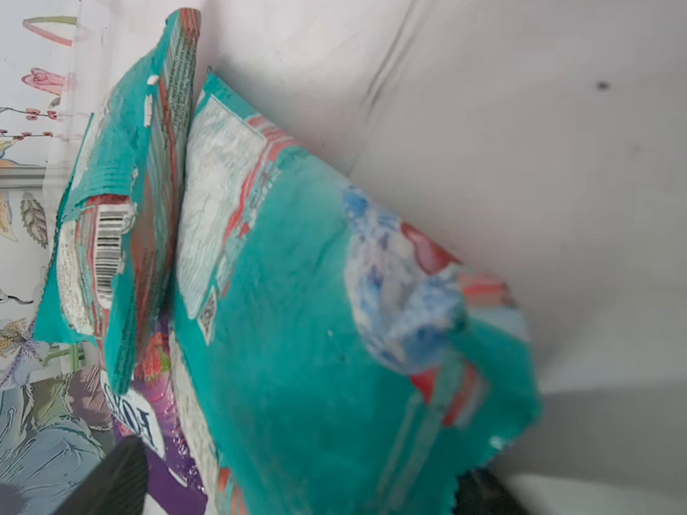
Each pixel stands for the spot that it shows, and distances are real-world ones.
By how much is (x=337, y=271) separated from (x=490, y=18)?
2.22 inches

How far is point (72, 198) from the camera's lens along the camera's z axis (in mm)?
169

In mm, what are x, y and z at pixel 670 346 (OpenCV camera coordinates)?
(50, 12, 73)

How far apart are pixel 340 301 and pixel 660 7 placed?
0.218ft

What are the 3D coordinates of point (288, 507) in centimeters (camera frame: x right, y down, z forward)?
(-1.2, 4.7, 8.7)

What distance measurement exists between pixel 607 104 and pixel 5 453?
14.73 inches

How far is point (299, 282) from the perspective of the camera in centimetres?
9.0

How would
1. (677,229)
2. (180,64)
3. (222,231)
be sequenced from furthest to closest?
(180,64)
(222,231)
(677,229)

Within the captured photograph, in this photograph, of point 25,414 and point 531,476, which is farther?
point 25,414

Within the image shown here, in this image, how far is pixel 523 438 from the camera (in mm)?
92

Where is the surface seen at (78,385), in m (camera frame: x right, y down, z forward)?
(-0.218, 0.098, 0.319)

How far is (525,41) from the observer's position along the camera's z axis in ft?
0.265

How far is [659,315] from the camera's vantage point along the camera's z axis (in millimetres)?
74

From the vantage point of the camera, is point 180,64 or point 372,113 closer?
point 372,113

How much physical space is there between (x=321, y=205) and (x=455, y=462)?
52 millimetres

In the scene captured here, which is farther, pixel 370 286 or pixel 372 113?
pixel 372 113

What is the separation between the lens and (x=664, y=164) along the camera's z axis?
0.229 feet

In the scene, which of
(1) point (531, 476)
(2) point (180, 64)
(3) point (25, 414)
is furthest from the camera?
(3) point (25, 414)

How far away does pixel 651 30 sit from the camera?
0.068 metres

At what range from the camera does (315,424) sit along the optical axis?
82mm

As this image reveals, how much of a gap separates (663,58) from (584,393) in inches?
2.11

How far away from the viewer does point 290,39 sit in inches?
5.12

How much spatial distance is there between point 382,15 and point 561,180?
58 millimetres
